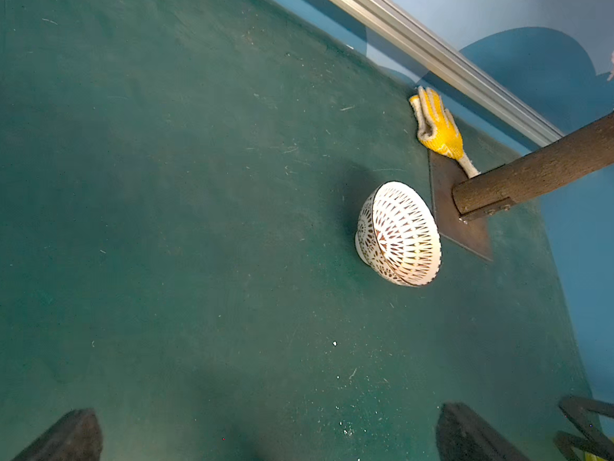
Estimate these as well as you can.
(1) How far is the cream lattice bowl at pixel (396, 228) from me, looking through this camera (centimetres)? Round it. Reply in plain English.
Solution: I'd estimate 40cm.
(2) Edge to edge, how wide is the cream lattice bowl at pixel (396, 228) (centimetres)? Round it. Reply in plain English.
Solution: Somewhere near 11cm.
